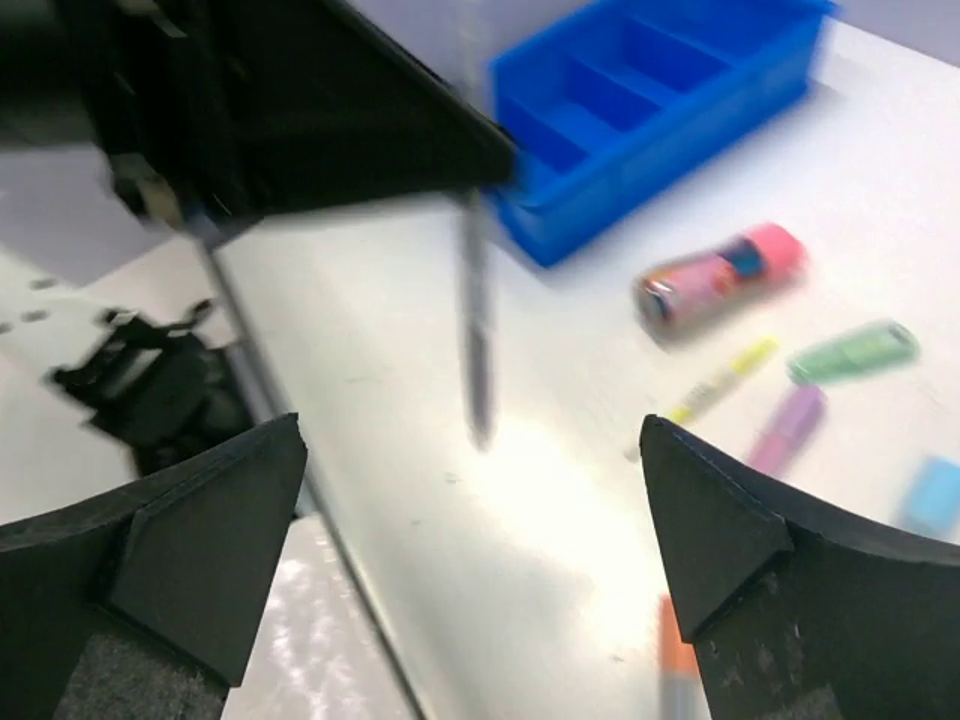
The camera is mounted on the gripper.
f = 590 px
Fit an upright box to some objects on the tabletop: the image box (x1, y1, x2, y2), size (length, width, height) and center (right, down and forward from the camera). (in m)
- bottle with pink cap: [634, 224, 806, 332], [0.130, 0.041, 0.044], [0.184, -0.058, 0.448] m

